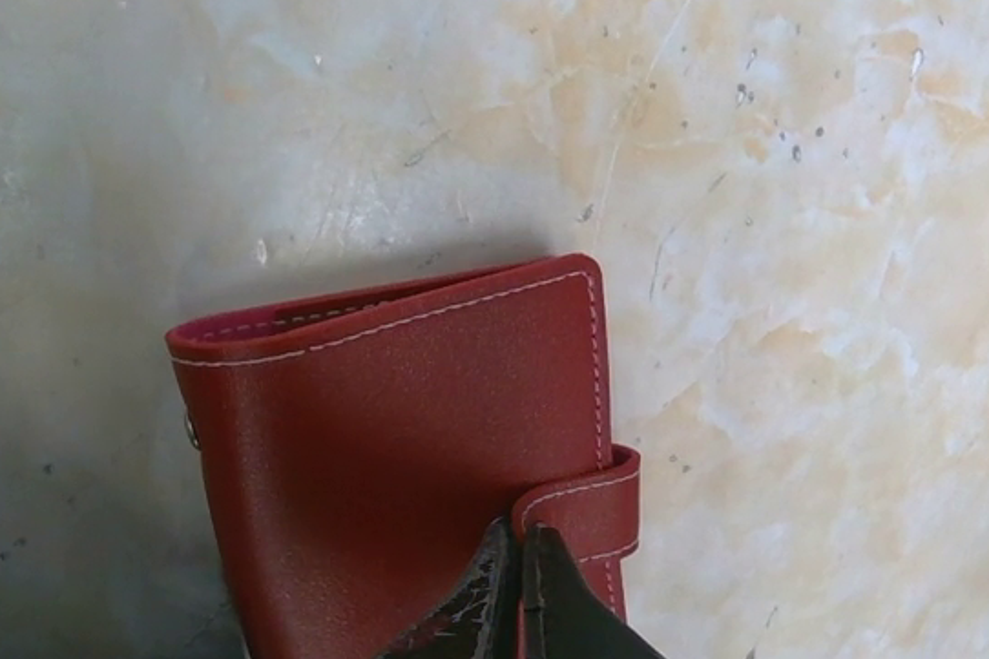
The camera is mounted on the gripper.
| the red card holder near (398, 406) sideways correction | 0.8 in left |
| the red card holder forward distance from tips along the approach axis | 0.4 in |
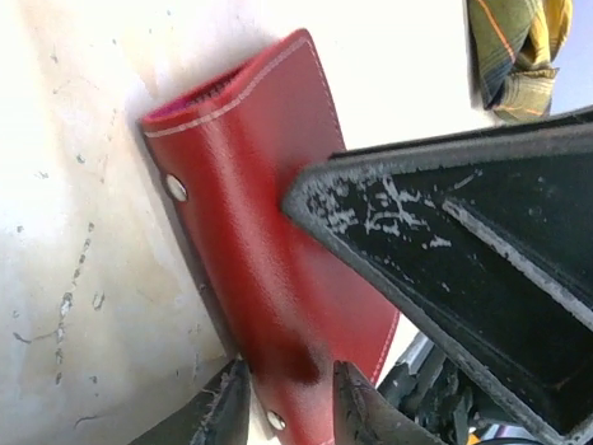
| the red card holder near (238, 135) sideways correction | 0.4 in left |
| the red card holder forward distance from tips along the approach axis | 1.0 in |
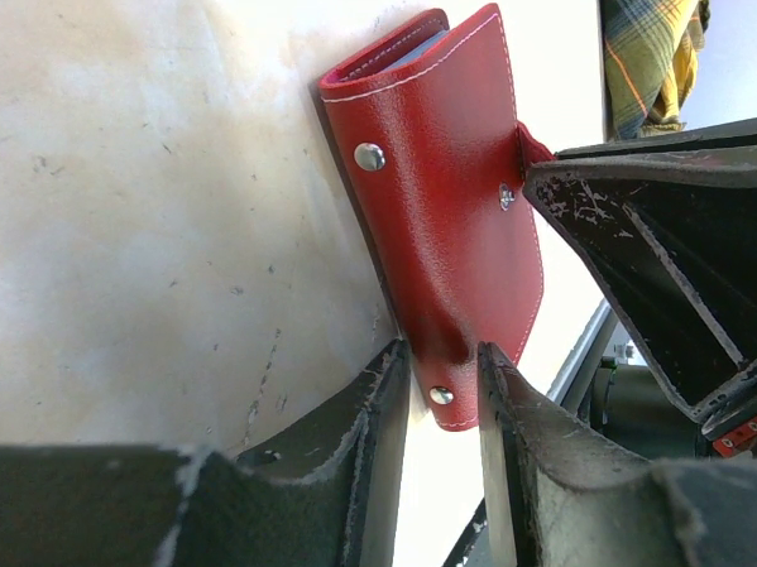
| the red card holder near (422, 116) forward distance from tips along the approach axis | 1.0 in |
